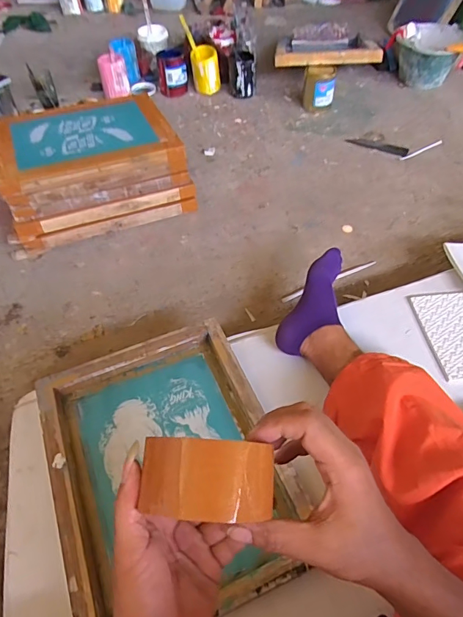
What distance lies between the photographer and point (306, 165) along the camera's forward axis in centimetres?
130.4

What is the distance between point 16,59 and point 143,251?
122.1cm

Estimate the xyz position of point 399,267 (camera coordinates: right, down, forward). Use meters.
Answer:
(0.417, -0.103, 1.040)

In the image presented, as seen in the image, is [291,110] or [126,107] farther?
[291,110]

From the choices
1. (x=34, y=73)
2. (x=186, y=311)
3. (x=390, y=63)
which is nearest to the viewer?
(x=186, y=311)

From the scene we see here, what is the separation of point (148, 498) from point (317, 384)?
21.17 inches

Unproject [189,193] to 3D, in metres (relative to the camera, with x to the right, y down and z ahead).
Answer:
(-0.116, -0.316, 1.146)

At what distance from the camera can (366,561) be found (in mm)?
283

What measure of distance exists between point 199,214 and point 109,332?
43.5 centimetres

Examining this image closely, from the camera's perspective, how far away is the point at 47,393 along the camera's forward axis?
28.90 inches

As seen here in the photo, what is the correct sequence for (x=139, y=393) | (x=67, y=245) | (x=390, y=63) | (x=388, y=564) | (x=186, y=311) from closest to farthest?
(x=388, y=564) < (x=139, y=393) < (x=186, y=311) < (x=67, y=245) < (x=390, y=63)

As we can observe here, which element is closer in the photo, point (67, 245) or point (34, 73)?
point (67, 245)

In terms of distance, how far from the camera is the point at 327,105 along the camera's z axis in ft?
4.703

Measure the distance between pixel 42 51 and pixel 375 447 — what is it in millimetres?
1947

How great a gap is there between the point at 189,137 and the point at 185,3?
99.1 centimetres

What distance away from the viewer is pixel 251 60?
4.650ft

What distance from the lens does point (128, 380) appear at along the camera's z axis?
0.793 m

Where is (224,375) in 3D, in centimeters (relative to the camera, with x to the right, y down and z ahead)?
(-1.3, 12.6, 79.0)

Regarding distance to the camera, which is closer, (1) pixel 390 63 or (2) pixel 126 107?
(2) pixel 126 107

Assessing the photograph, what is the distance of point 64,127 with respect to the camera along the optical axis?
1.079m

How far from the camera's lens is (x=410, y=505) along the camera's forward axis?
1.715 feet

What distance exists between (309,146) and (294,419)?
48.21 inches

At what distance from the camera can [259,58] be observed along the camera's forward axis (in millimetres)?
1623
